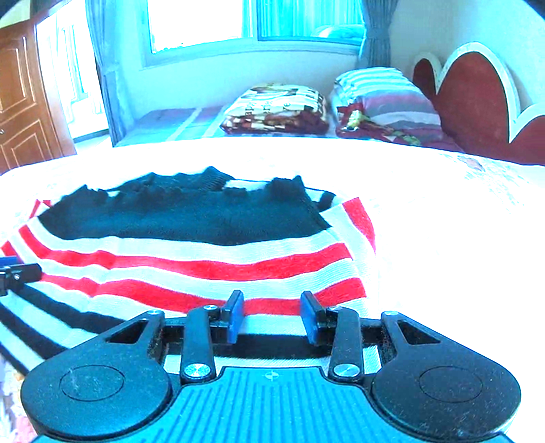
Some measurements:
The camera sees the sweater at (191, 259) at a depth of 19.6 centimetres.
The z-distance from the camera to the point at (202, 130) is 126.1 centimetres.
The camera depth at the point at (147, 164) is 38.3 centimetres.
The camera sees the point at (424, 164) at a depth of 36.1 centimetres.
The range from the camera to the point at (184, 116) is 153.0 centimetres.
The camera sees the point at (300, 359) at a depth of 13.9 centimetres.
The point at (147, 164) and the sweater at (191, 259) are 27.6 centimetres apart.
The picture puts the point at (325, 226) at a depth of 22.4 centimetres.
